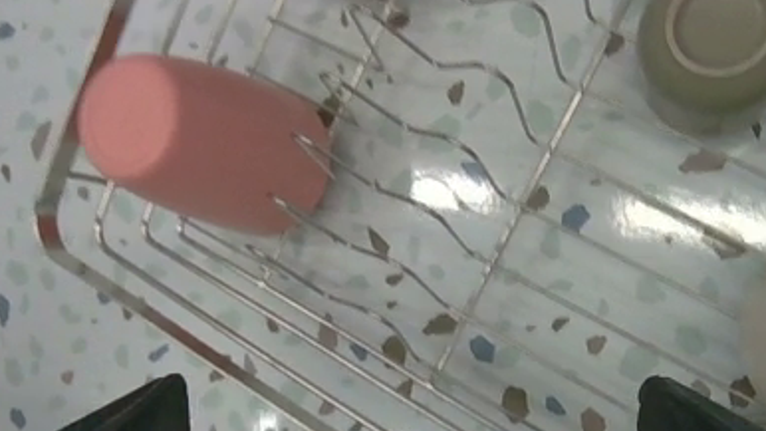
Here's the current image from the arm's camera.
approx. length of the pink cup: 12 centimeters
the pink cup grip opening: 7 centimeters
the rack camera range: 40 centimeters
distance from camera to the pink cup: 31 centimeters
